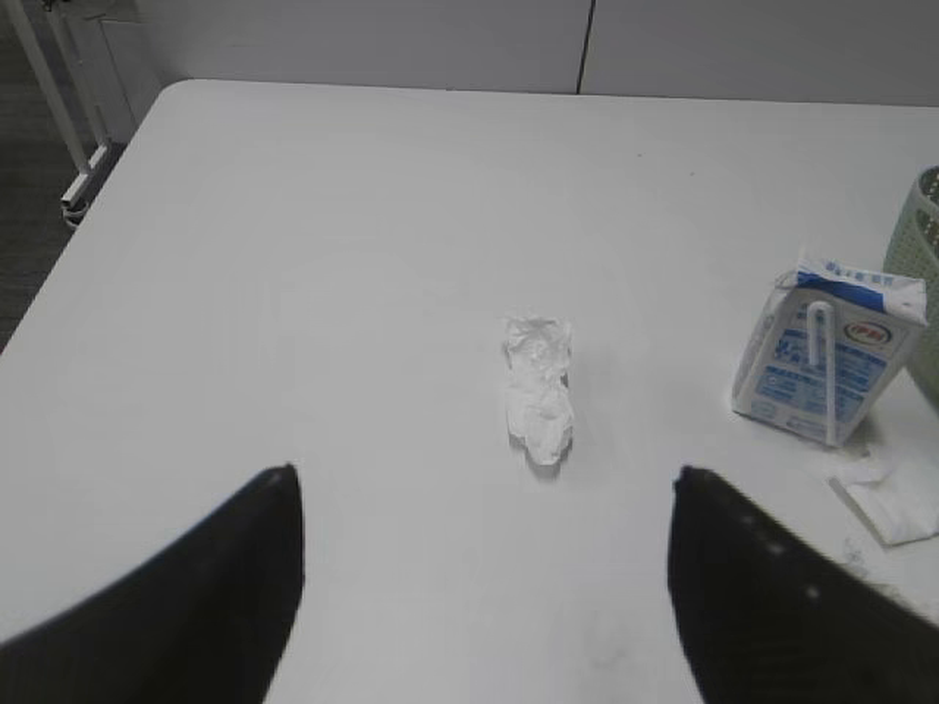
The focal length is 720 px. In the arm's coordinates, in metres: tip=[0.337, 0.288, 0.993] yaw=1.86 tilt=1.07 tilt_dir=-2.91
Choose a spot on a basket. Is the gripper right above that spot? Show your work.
Basket: at (914, 242)
Where the gripper would land: below the image
Error right in the image ≈ 0.286 m
Error up in the image ≈ 0.283 m
Image right, in the arm's axes = (cos(yaw), sin(yaw)) = (cos(1.86), sin(1.86)) = (-0.285, 0.958)
Image up, in the arm's axes = (-sin(yaw), cos(yaw)) = (-0.958, -0.285)
Move = error right × image right + error up × image up = 0.286 × (-0.285, 0.958) + 0.283 × (-0.958, -0.285) = (-0.353, 0.193) m
Goal = tip + move = (0.337, 0.288) + (-0.353, 0.193) = (-0.016, 0.481) m
Distance to move = √((-0.353)² + 0.193²) = 0.402 m
Lined up (within 0.02 m)? 0.402 ≥ 0.02, so no
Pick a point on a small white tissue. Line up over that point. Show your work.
Small white tissue: at (539, 414)
Where the gripper would land: below the image
Error right in the image ≈ 0.058 m
Error up in the image ≈ 0.181 m
Image right, in the arm's axes = (cos(yaw), sin(yaw)) = (cos(1.86), sin(1.86)) = (-0.285, 0.958)
Image up, in the arm's axes = (-sin(yaw), cos(yaw)) = (-0.958, -0.285)
Move = error right × image right + error up × image up = 0.058 × (-0.285, 0.958) + 0.181 × (-0.958, -0.285) = (-0.190, 0.004) m
Goal = tip + move = (0.337, 0.288) + (-0.190, 0.004) = (0.147, 0.292) m
Distance to move = √((-0.190)² + 0.004²) = 0.190 m
Already lined up (within 0.02 m)? 0.190 ≥ 0.02, so no
